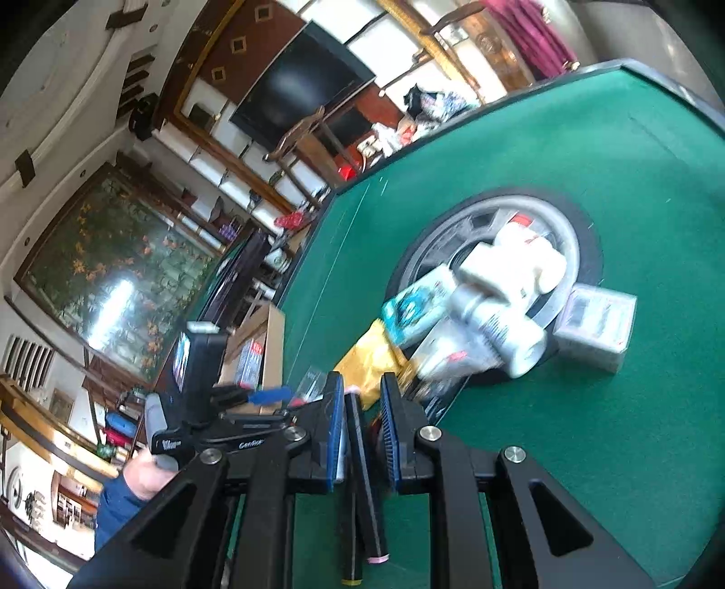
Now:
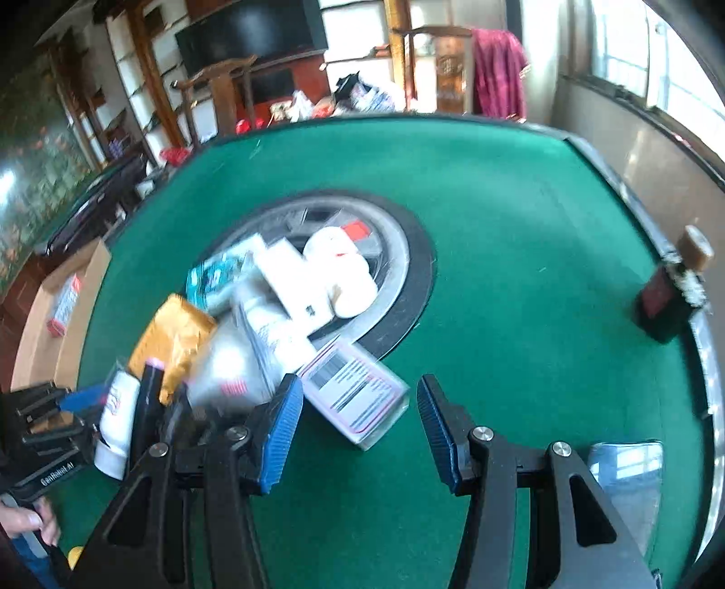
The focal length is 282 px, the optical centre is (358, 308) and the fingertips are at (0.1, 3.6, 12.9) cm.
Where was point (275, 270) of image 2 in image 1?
[486, 268]
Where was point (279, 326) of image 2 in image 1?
[504, 312]
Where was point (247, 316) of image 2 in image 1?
[473, 313]
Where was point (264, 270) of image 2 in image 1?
[476, 271]
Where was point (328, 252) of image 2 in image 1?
[519, 241]
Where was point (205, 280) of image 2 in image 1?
[399, 313]
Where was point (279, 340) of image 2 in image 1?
[508, 323]
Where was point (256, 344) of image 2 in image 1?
[488, 332]
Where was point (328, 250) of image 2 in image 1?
[517, 240]
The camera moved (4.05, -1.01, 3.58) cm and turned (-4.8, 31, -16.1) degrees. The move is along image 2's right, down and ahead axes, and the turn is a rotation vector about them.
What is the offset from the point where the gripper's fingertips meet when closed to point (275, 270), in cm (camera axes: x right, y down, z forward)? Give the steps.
Match in image 1: (486, 268)
Lens distortion: too large to triangulate
Depth by eye ≈ 16.1 cm
Right of the camera ≈ -4.9 cm
Down from the camera ≈ -2.2 cm
Offset = (right, down, depth) − fingertips = (-4.9, -2.2, 16.1) − (0.1, 3.6, 12.9) = (-5.0, -5.8, 3.2) cm
Would the fingertips close on that exact spot? no
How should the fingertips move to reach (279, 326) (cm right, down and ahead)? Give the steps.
Match in image 1: (504, 312)
Lens distortion: too large to triangulate
Depth by eye ≈ 14.8 cm
Right of the camera ≈ -4.3 cm
Down from the camera ≈ 1.0 cm
Offset = (right, down, depth) − fingertips = (-4.3, 1.0, 14.8) − (0.1, 3.6, 12.9) = (-4.4, -2.6, 1.9) cm
Would the fingertips close on that exact spot? no
